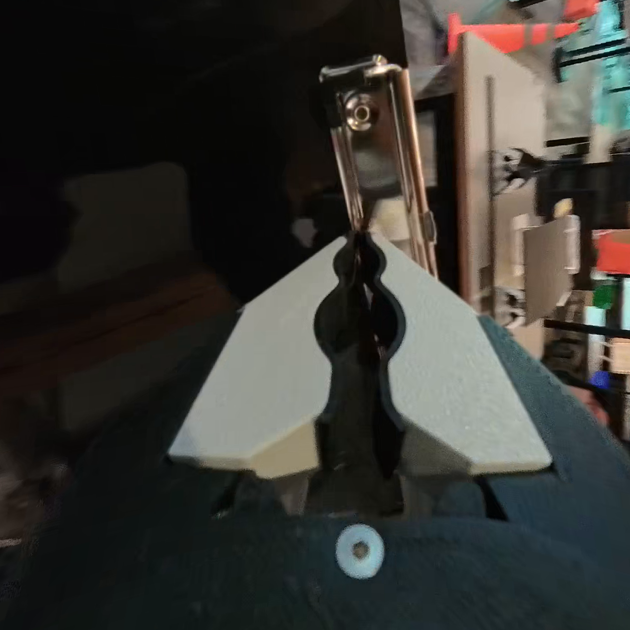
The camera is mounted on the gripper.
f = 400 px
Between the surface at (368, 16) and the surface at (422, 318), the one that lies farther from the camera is the surface at (368, 16).
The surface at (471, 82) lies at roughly 106.0 cm from the camera.
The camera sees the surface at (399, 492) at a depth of 16.3 cm.
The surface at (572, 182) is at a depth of 256.1 cm.
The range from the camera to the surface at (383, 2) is 11.8 cm.
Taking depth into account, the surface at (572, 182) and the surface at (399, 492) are 317.2 cm apart.
